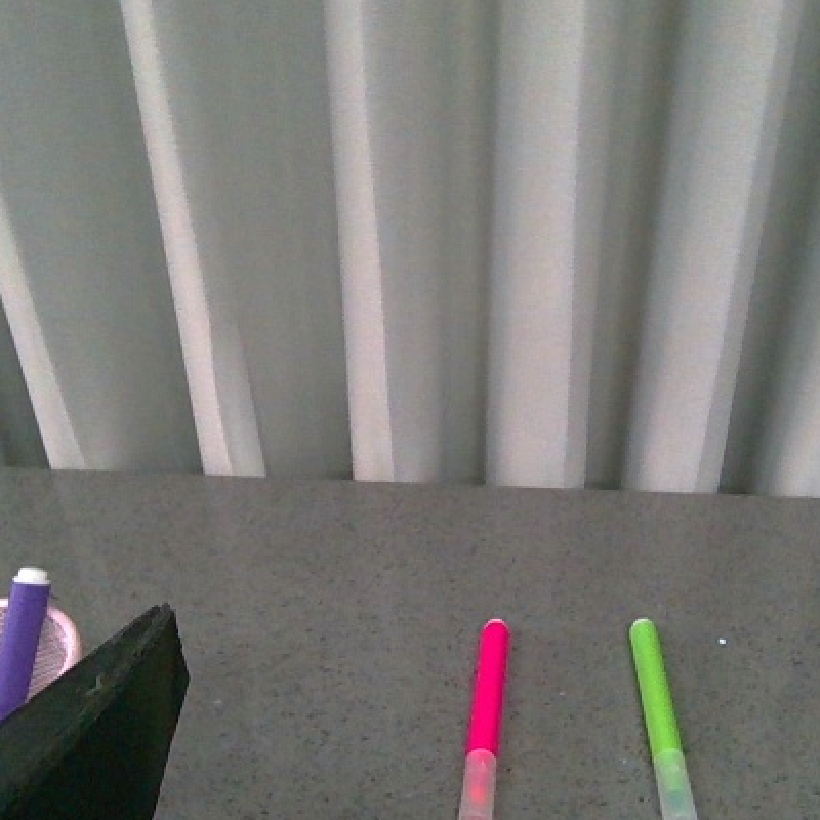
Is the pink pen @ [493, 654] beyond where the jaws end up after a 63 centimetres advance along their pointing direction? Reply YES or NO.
NO
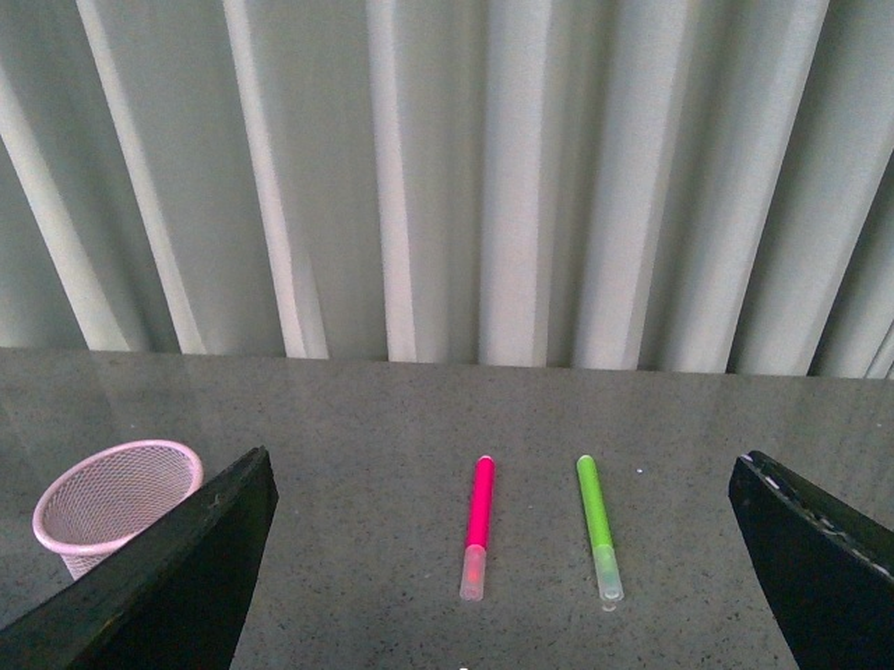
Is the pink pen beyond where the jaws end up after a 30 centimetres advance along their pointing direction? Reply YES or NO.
NO
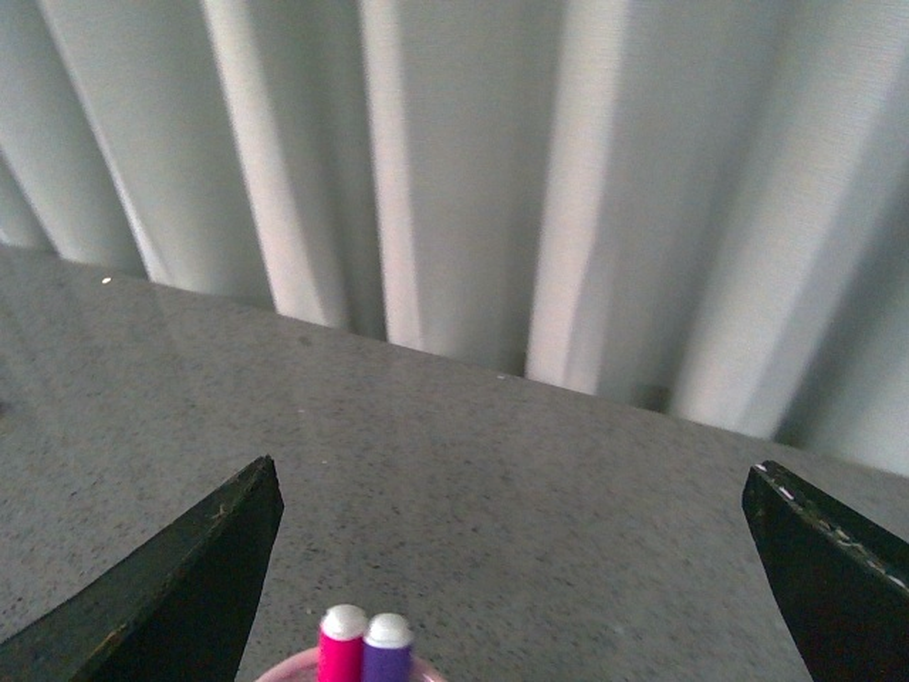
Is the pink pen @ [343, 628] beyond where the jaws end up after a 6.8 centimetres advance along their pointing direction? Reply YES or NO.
NO
